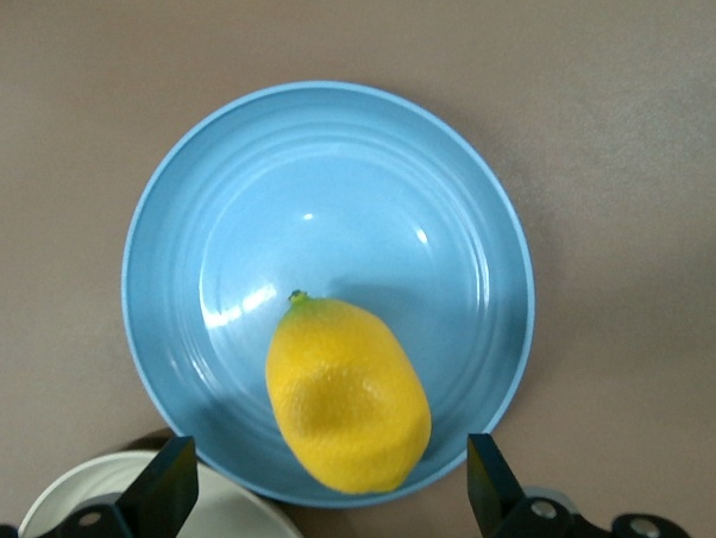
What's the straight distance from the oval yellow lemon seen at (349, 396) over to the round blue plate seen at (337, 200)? 98 millimeters.
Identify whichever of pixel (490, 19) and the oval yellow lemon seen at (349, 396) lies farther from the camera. Pixel (490, 19).
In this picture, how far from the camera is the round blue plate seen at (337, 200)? 226 millimeters.
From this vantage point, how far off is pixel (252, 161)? 229 millimeters.
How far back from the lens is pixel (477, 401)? 207 millimeters.
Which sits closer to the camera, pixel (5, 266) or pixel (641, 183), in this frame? Pixel (641, 183).
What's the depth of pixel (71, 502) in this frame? 257 millimeters.
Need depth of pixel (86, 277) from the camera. 267 millimeters.
